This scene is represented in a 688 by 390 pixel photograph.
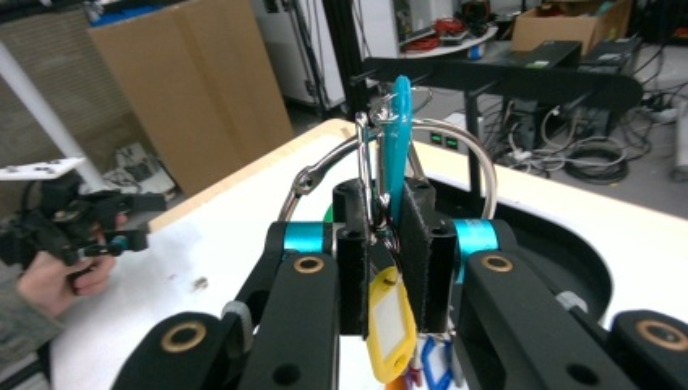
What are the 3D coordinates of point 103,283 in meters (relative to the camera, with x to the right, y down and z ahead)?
(-0.287, 0.106, 0.418)

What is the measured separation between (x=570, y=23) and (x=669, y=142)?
1021 mm

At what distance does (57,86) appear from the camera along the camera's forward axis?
2.096m

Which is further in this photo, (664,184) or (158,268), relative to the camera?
(664,184)

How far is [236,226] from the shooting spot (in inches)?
20.48

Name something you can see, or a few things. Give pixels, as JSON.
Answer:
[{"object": "yellow tag", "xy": [390, 317]}, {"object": "teal tag", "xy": [401, 122]}]

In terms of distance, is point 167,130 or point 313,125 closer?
point 167,130

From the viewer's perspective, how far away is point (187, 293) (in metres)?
0.430

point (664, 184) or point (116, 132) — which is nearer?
point (664, 184)

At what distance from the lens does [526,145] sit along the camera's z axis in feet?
5.356

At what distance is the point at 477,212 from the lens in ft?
1.333

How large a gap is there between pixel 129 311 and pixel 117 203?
0.132 m

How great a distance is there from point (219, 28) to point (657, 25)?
248.8 centimetres

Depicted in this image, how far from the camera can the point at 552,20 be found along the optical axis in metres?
2.161

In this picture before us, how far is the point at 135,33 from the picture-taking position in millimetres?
1525

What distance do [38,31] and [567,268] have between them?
2.707 meters

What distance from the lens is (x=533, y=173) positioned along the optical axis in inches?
58.34

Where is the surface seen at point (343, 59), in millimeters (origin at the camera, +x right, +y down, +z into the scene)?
(-2, -532, 1387)
